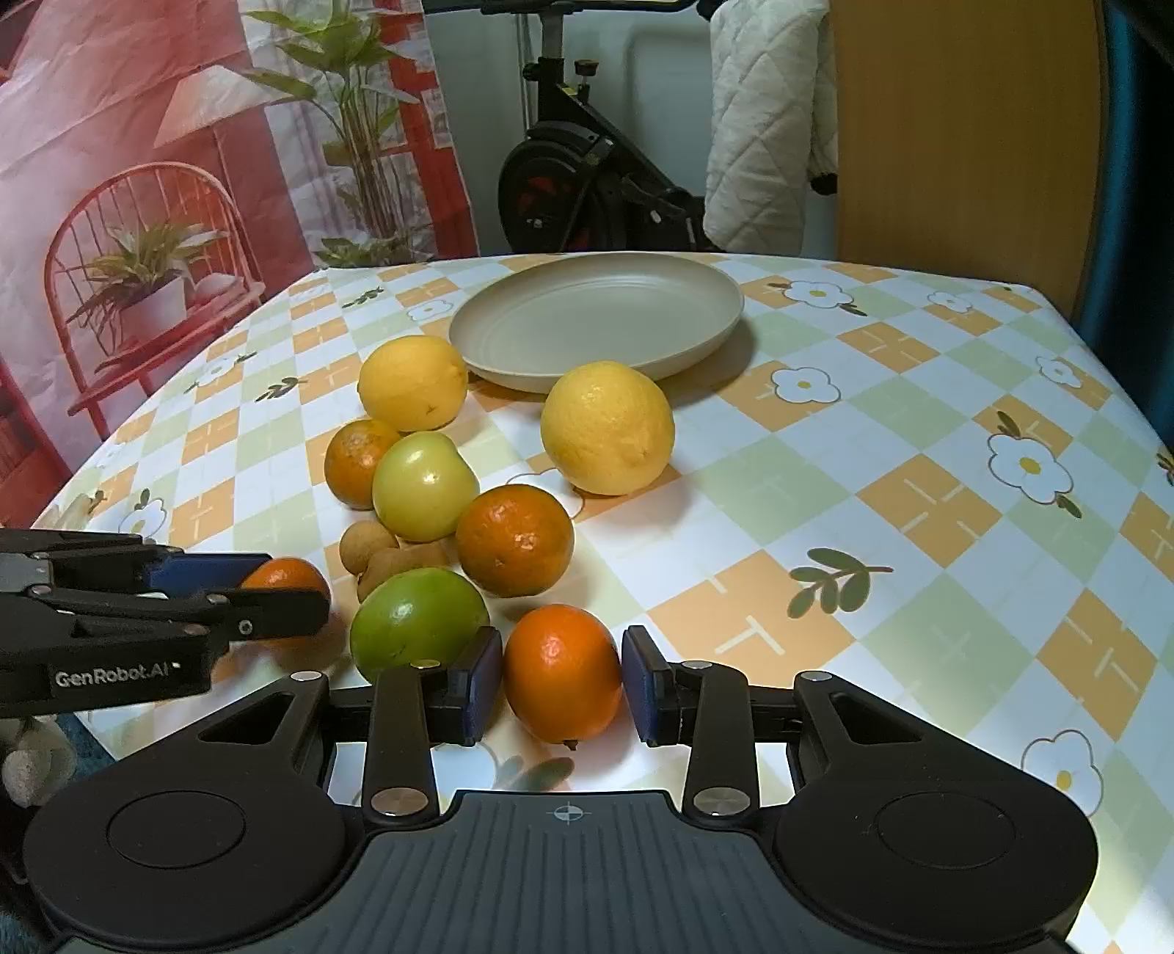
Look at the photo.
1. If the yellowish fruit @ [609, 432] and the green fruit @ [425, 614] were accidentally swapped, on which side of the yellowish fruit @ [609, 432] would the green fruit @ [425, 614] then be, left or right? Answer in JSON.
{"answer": "right"}
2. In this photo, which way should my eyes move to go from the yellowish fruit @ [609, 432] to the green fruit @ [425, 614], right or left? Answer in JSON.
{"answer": "left"}
